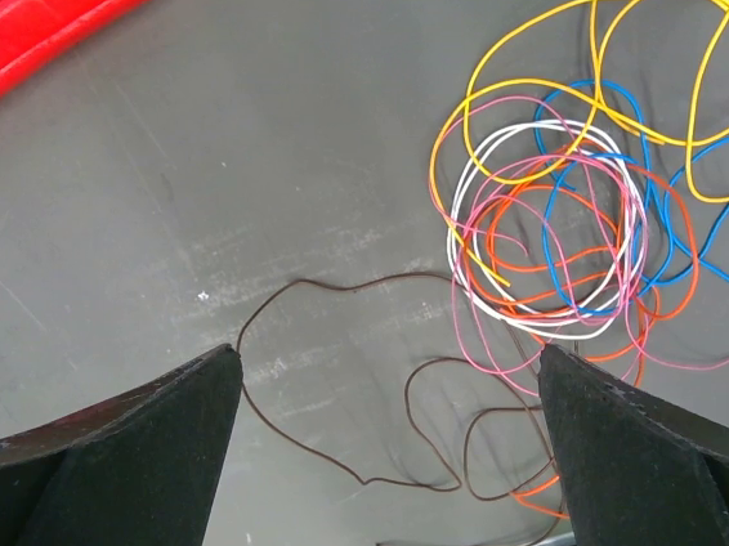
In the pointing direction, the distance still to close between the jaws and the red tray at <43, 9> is 15.9 centimeters.
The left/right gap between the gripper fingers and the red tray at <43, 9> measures 15.7 centimeters to the left.
